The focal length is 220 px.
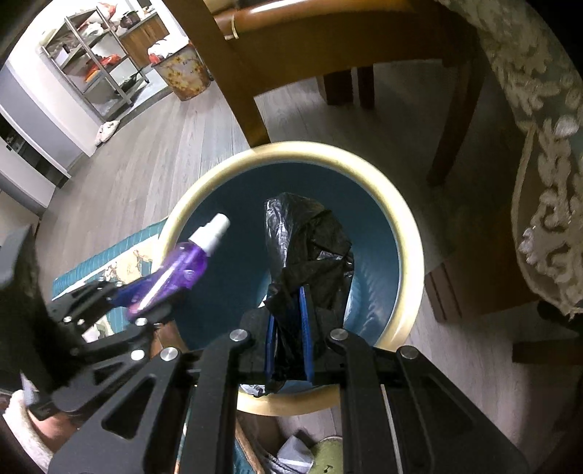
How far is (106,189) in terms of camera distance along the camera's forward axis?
0.817 m

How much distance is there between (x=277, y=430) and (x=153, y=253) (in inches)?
15.18

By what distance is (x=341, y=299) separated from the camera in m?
0.131

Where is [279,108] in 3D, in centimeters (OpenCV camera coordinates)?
(-3.3, -44.7, 67.7)

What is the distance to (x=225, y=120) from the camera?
728 mm

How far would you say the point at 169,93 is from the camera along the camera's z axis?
3.617ft

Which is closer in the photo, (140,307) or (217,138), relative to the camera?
(140,307)

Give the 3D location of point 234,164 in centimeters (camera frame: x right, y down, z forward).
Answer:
(-6.1, -8.3, 23.5)

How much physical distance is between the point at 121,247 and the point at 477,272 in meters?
0.659

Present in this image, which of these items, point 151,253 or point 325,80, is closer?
point 151,253

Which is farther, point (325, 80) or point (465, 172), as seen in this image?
point (325, 80)

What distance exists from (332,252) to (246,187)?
0.159m

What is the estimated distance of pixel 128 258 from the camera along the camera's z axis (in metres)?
0.264

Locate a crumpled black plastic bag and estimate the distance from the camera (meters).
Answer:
(310, 241), 0.133 meters

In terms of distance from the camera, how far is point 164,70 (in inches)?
28.41

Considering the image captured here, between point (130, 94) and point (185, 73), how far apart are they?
1124 mm

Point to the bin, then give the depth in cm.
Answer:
(408,233), 15.8 cm

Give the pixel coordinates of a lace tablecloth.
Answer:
(547,164)

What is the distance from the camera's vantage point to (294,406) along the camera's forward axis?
5.08 inches

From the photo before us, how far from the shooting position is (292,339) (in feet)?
0.323

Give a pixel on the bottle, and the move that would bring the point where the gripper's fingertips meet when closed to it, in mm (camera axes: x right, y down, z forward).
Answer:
[186, 263], offset (-83, -17, 35)
